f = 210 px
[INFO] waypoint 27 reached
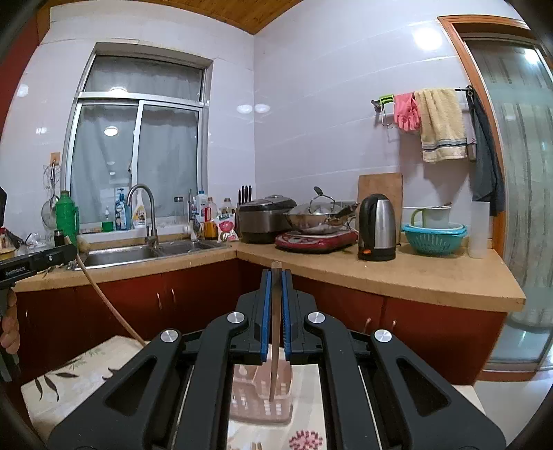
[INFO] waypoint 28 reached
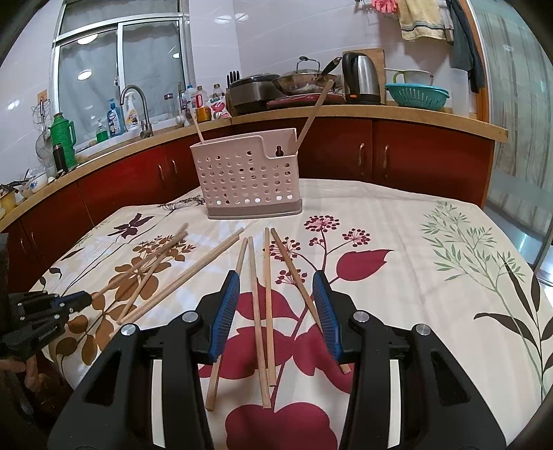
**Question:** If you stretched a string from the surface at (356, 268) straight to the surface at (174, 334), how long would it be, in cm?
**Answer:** I get 22.5 cm.

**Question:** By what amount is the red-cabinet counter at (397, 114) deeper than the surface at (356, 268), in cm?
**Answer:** Estimated 21.9 cm.

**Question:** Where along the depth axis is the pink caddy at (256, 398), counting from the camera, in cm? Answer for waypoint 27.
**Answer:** I'd estimate 25.5 cm.

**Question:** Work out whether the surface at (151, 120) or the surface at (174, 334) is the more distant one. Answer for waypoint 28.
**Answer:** The surface at (151, 120) lies farther out.

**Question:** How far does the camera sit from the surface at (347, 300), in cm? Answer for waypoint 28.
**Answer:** It's about 9.1 cm away.

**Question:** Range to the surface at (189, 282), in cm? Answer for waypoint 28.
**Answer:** Roughly 25.6 cm from the viewpoint.

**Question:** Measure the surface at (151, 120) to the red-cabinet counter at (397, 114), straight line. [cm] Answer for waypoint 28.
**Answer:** 155.5 cm

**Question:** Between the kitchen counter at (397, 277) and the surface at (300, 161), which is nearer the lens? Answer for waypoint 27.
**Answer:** The kitchen counter at (397, 277) is closest.

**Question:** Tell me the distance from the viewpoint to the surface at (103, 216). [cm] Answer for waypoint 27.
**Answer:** About 111.6 cm.

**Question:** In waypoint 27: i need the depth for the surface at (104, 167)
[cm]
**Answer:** Somewhere near 112.4 cm.

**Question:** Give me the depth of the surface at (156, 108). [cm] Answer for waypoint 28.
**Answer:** I'd say 125.0 cm.

